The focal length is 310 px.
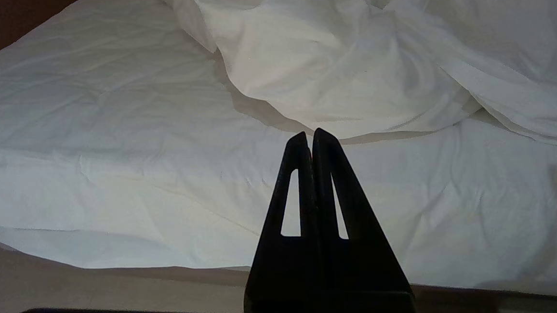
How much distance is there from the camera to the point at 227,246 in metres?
0.542

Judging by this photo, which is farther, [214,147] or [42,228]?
[42,228]

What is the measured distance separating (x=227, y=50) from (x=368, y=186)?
259mm

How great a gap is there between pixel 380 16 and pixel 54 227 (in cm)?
67.8

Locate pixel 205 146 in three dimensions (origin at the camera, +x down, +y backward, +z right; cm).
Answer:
(-1.5, -46.9, -10.8)

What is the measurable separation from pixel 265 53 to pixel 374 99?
5.51 inches

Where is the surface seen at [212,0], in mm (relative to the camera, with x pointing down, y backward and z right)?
(-180, -362, -76)

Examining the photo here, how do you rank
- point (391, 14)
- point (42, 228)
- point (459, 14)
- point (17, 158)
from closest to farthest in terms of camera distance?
point (391, 14) → point (459, 14) → point (17, 158) → point (42, 228)

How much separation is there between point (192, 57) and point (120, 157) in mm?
267

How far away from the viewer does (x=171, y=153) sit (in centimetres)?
46.8

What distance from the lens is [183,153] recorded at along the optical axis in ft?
1.529

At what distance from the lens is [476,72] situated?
1.304ft

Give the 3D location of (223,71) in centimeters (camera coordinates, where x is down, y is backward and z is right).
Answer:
(-16.0, -59.2, -10.3)

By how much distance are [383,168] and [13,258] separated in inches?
44.00

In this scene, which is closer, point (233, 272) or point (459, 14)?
point (459, 14)

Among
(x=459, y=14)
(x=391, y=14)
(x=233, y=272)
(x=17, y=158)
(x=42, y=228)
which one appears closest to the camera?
(x=391, y=14)

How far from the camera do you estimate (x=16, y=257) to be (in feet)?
3.146

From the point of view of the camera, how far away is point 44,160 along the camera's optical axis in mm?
498

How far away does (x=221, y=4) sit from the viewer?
350 mm

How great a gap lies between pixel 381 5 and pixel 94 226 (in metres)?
0.609

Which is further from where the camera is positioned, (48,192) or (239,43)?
(48,192)

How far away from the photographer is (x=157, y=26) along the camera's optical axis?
0.750 metres

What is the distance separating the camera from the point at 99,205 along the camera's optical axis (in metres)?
0.539
